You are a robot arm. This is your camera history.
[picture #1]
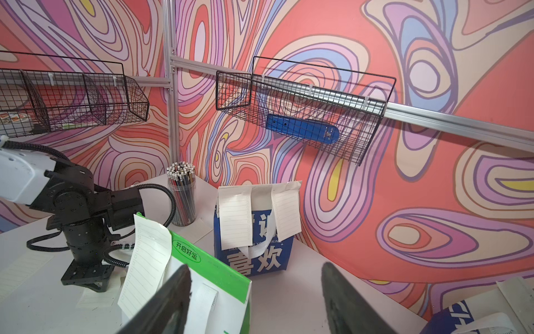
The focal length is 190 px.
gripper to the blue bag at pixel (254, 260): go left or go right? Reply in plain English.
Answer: The lateral correction needed for the blue bag at pixel (254, 260) is to the left.
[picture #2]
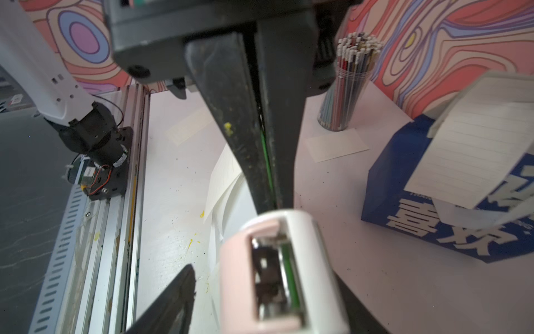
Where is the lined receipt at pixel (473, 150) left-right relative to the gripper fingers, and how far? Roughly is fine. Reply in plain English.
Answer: The lateral move that lines the hand up with the lined receipt at pixel (473, 150) is 23 centimeters to the right.
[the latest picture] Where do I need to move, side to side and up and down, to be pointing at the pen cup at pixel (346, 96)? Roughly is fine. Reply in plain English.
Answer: Before approaching the pen cup at pixel (346, 96), the arm must first move 20 centimeters to the right and 3 centimeters up.
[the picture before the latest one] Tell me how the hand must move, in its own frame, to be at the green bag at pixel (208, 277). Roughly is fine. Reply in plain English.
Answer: To touch the green bag at pixel (208, 277), the robot must shift its gripper 7 centimeters to the left, 15 centimeters down and 10 centimeters forward.
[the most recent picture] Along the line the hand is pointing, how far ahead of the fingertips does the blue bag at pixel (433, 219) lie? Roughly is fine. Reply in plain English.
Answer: The along-axis distance from the fingertips to the blue bag at pixel (433, 219) works out to 16 centimeters.
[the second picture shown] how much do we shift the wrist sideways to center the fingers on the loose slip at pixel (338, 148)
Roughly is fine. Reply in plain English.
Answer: The left-right offset of the loose slip at pixel (338, 148) with respect to the end effector is 20 centimeters to the right.
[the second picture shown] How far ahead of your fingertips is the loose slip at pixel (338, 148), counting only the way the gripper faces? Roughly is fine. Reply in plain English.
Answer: Looking down the gripper's axis, the fingertips are behind the loose slip at pixel (338, 148) by 37 centimeters.
